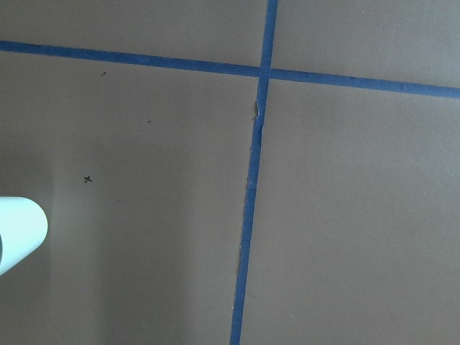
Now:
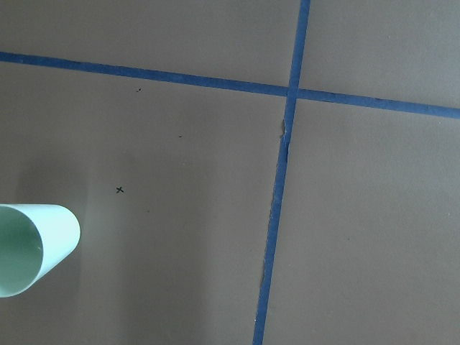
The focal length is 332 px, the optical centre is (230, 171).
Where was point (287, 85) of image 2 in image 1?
[258, 65]
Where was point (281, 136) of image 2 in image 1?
[254, 119]
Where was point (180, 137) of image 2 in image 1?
[148, 122]
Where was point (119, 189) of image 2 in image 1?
[87, 178]
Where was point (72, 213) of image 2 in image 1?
[39, 205]
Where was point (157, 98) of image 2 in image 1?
[123, 81]
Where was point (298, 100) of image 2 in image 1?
[271, 80]
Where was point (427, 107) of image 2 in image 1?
[402, 85]
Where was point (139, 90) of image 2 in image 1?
[103, 73]
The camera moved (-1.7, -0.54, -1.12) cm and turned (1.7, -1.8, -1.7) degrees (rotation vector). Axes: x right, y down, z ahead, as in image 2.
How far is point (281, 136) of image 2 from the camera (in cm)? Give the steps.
In image 1: (254, 119)
Lens distortion: small
Corrected for the turn = (254, 119) rotated by (-1.7, 1.8, 1.7) degrees = (266, 130)
Disparity in x = 266 - 281 = -15 px
Pixels from centre = 266 - 230 = 36 px
Depth = (focal length * move right - pixels from centre * move ahead) / disparity = (332 * (-1.7) - 36 * (-1.12)) / (-15) = (-564.4 - (-40.32)) / (-15) = -524.08 / (-15) = 34.9 cm
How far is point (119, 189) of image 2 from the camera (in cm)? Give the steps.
In image 1: (87, 178)
Lens distortion: small
Corrected for the turn = (87, 178) rotated by (-1.7, 1.8, 1.7) degrees = (99, 184)
Disparity in x = 99 - 119 = -20 px
Pixels from centre = 99 - 230 = -131 px
Depth = (focal length * move right - pixels from centre * move ahead) / disparity = (332 * (-1.7) - (-131) * (-1.12)) / (-20) = (-564.4 - 146.72) / (-20) = -711.12 / (-20) = 35.6 cm
